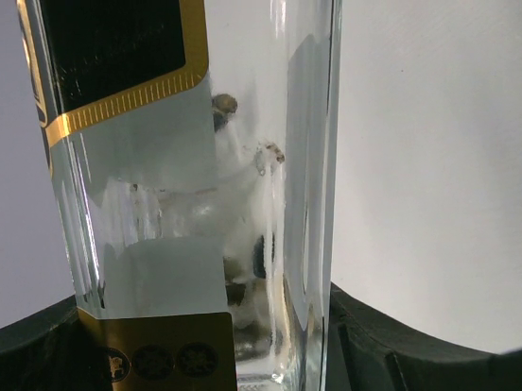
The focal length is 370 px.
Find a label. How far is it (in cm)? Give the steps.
Location: (165, 375)
Opposite edges: (95, 378), (234, 369)
Size in pixels = √((234 − 95)² + (378 − 369)²) = 139 px
Real size ≈ 3.4 cm
Depth = focal length × real size ÷ size in pixels = 370 × 3.4 ÷ 139 = 9.1 cm
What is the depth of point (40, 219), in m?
0.678
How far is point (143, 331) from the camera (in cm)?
8.3
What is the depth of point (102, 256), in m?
0.080
